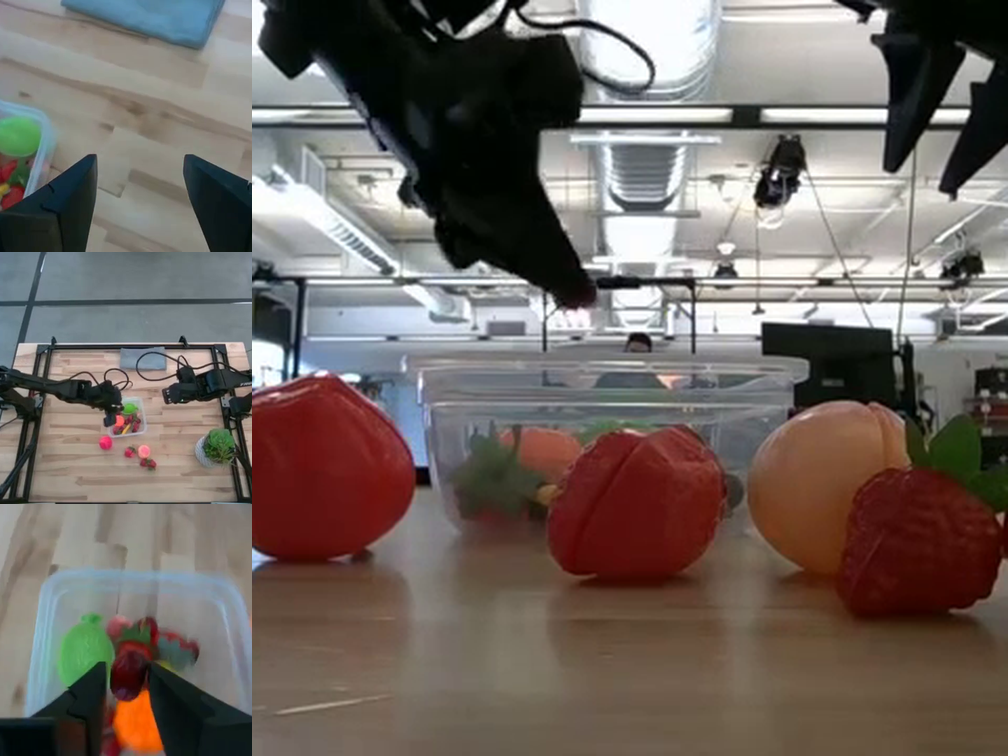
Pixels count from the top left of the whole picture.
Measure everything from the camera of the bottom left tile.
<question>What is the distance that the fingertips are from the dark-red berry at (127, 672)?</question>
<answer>About 0.3 in.</answer>
